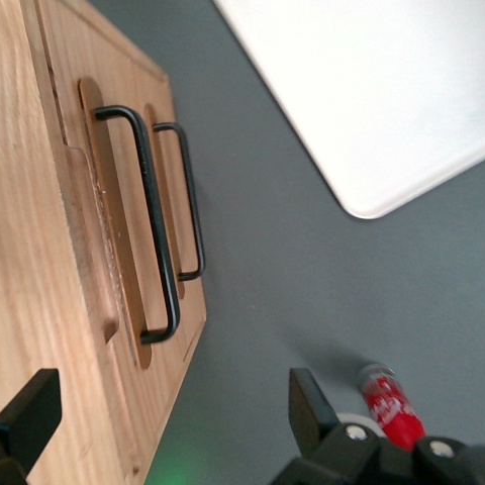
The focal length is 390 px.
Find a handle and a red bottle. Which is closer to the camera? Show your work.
Handle: at (103, 113), depth: about 25.4 cm
Red bottle: at (388, 404), depth: about 47.1 cm
Depths: 25.4 < 47.1
Answer: handle
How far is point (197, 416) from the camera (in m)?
0.618
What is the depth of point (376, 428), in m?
0.472
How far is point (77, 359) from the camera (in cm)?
23.1
